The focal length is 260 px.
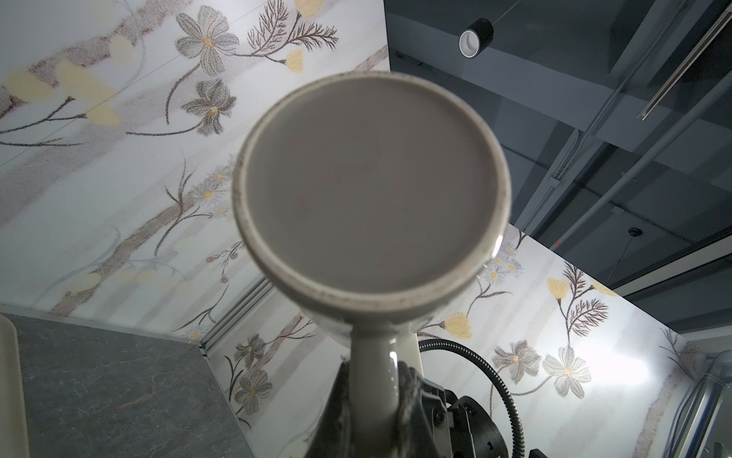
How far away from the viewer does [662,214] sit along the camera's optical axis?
2280 mm

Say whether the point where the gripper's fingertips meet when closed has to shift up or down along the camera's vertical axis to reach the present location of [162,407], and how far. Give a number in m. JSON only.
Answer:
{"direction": "down", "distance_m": 0.279}

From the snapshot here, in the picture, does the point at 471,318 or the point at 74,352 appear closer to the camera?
the point at 74,352

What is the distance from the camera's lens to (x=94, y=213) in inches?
18.07

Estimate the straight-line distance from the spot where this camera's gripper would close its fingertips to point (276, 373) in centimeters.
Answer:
81.0

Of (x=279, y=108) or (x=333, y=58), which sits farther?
(x=333, y=58)

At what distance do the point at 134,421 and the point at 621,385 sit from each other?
103.5 cm

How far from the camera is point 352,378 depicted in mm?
67

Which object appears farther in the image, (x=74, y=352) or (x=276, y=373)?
(x=276, y=373)

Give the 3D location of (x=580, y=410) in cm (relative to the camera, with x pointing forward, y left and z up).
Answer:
(61.9, -50.0, -41.8)

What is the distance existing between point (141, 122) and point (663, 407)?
122.9cm

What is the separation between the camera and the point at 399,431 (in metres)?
0.062

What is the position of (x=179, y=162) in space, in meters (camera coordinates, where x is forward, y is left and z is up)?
(0.518, 0.397, 0.122)

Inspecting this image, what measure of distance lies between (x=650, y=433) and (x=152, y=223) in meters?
1.187

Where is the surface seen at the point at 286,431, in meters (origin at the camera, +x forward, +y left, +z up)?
(0.689, 0.240, -0.517)

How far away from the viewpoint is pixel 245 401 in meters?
0.737

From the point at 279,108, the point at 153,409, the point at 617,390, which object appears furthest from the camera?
the point at 617,390

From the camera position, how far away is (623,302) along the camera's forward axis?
2.310 ft

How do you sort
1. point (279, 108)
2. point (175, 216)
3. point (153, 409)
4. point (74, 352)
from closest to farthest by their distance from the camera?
point (279, 108)
point (74, 352)
point (153, 409)
point (175, 216)

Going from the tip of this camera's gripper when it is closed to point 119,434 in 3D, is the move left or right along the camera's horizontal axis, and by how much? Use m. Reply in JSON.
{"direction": "left", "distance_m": 0.403}

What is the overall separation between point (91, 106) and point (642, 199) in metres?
3.461

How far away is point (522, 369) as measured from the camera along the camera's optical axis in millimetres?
676

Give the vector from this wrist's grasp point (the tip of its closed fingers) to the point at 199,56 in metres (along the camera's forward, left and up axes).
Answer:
(0.360, 0.311, 0.334)

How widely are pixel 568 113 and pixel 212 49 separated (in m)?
2.268

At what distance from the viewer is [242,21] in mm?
472

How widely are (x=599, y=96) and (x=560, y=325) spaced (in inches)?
68.23

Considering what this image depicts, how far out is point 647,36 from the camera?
148.0 centimetres
